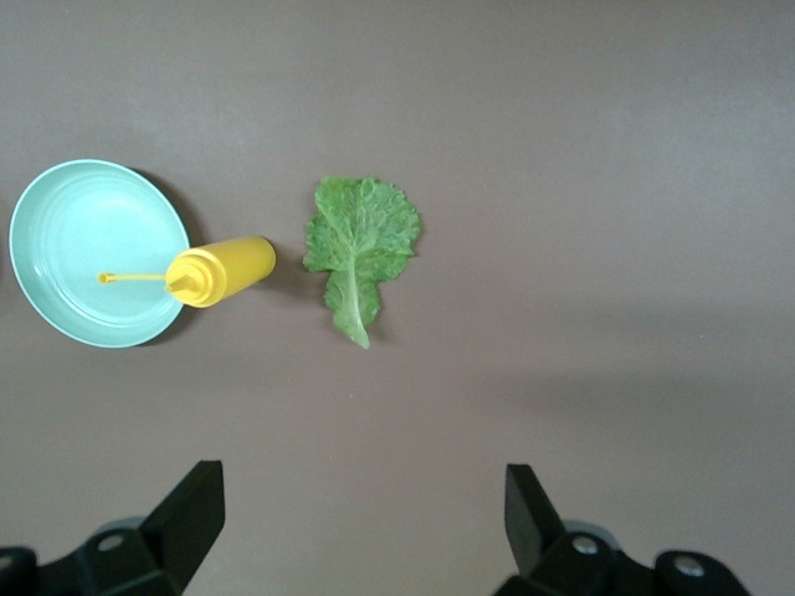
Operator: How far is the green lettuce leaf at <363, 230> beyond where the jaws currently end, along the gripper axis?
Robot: 33.7 centimeters
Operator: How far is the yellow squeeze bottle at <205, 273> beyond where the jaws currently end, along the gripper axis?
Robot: 21.6 centimeters
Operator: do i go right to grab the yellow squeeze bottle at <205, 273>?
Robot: No
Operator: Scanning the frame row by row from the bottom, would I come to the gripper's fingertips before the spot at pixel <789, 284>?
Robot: Yes
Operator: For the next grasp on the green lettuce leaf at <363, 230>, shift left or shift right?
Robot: Left
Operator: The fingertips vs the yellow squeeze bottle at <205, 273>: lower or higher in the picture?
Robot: Lower
